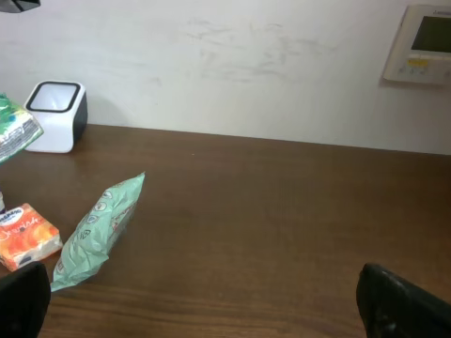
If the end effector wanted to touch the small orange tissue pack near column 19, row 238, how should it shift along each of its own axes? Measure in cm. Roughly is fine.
left 18 cm, down 11 cm, forward 17 cm
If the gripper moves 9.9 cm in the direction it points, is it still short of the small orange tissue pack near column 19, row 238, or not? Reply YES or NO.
YES
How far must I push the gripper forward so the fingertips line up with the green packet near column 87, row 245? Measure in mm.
about 136 mm
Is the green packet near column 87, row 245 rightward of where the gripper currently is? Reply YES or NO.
NO
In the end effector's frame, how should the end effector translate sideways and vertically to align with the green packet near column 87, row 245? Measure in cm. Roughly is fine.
left 10 cm, down 10 cm
